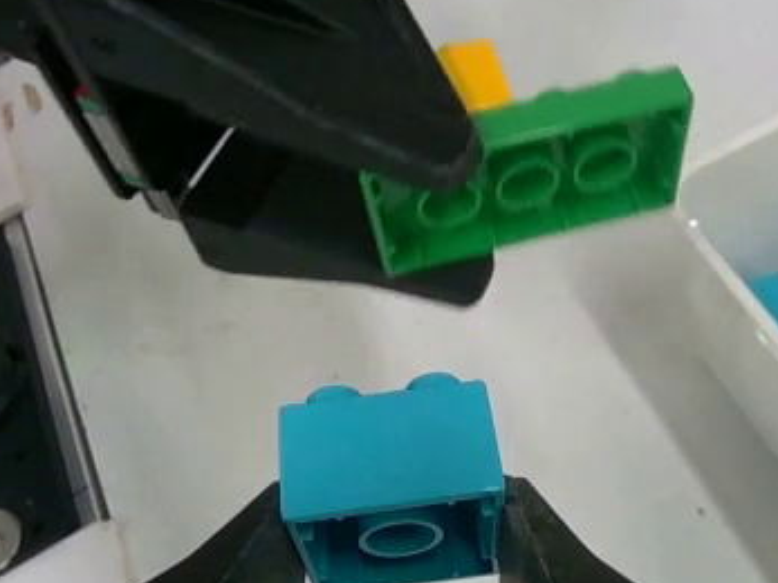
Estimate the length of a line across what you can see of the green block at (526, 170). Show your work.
Real span ≈ 6.5 cm
Opposite edges: (370, 212), (687, 128)
Span in pixels = √((687 - 370)² + (212 - 128)²) = 328 px
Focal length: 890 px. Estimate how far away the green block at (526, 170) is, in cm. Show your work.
Depth = focal length · real span / span in pixels = 890 · 6.5 / 328 = 17.6 cm
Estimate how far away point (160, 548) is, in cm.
37.6
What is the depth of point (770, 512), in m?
0.319
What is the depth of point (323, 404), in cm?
13.7
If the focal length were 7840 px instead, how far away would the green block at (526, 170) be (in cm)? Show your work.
Depth = focal length · real span / span in pixels = 7840 · 6.5 / 328 = 155.4 cm
